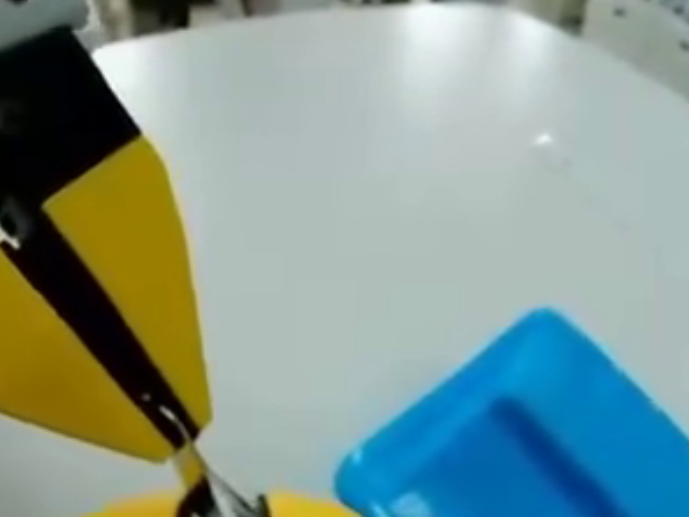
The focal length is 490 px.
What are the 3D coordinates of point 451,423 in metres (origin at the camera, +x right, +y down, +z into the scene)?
(0.053, 0.075, 0.217)

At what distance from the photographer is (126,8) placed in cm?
194.3

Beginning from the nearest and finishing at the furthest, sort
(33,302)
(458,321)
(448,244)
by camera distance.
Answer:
1. (33,302)
2. (458,321)
3. (448,244)

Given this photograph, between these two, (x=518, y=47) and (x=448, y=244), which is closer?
(x=448, y=244)

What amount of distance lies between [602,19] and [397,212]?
2481 millimetres

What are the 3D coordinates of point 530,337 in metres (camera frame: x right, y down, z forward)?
(0.089, 0.036, 0.218)

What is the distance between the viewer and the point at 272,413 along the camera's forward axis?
8.57 inches

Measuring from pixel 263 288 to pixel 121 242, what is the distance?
0.679 feet

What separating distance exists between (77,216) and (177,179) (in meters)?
0.30

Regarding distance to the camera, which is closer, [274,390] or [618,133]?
[274,390]

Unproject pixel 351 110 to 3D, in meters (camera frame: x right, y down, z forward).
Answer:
(0.011, -0.141, 0.457)

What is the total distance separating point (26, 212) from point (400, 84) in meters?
0.51

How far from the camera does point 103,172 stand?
0.219ft

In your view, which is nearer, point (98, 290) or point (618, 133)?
point (98, 290)

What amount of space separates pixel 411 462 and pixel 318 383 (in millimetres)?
61

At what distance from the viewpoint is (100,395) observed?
6.7 cm

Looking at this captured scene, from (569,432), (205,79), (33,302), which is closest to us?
(33,302)

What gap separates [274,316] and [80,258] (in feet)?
0.65

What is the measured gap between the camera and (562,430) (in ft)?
0.70

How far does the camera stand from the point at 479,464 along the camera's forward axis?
0.21 metres

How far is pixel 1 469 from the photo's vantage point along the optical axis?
0.17m

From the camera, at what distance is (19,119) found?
59mm

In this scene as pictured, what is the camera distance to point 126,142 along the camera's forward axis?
0.227ft
